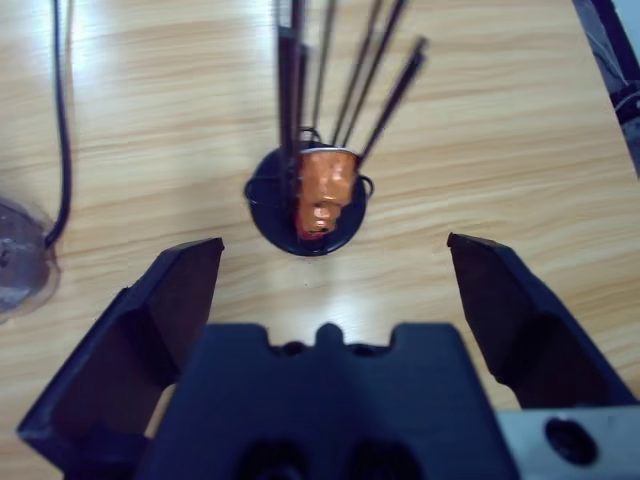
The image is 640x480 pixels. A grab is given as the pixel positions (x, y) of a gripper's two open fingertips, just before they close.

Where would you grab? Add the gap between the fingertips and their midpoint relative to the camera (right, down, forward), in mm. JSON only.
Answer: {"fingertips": [[256, 92], [426, 106]], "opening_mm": 74, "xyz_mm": [7, -66, 127]}

